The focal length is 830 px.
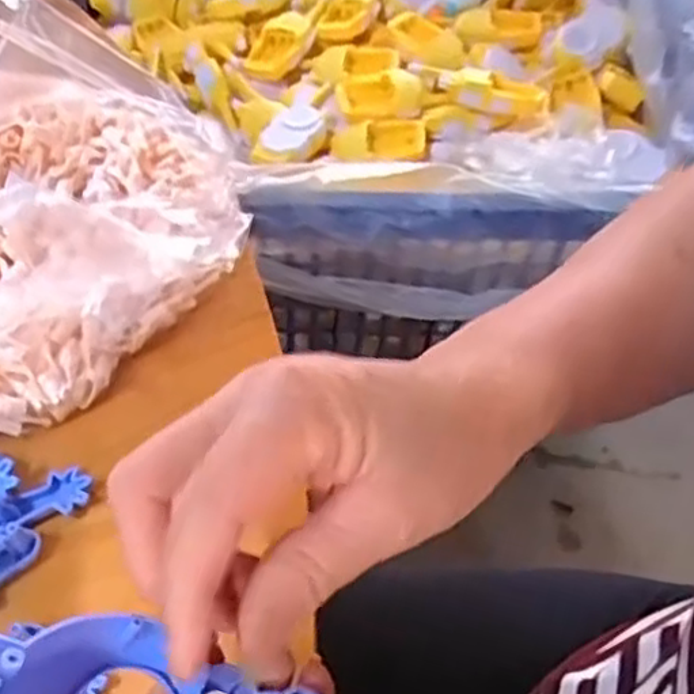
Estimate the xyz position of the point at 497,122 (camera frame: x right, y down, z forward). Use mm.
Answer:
(175, -260, 1088)

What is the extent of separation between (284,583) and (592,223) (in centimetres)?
77.9

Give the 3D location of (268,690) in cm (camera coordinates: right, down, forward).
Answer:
(-2.1, 9.0, 20.4)

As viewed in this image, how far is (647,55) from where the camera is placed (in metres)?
1.135

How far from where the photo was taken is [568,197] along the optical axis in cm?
89.6

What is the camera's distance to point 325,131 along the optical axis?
1.079 meters

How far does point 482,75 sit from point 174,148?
754 millimetres

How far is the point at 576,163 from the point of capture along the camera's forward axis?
38.19 inches

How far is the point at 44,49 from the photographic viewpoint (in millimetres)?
382

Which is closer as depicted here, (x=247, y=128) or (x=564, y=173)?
(x=564, y=173)

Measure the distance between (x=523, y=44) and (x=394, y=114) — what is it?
239 mm

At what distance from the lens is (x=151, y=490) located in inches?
7.91

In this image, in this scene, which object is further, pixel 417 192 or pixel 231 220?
pixel 417 192

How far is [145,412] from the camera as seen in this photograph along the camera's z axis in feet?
1.109

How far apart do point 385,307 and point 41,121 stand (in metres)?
0.555

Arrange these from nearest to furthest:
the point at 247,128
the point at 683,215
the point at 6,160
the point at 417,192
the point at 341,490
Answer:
the point at 341,490
the point at 683,215
the point at 6,160
the point at 417,192
the point at 247,128

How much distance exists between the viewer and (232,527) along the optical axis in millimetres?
187

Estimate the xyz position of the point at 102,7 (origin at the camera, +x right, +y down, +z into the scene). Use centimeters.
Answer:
(-36.7, -48.8, 129.3)

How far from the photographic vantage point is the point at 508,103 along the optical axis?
1079 mm

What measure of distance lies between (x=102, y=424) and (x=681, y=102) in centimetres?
94.2

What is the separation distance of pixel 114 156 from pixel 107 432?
140mm

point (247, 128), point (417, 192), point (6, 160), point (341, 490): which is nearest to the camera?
point (341, 490)

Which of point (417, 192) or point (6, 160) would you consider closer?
point (6, 160)
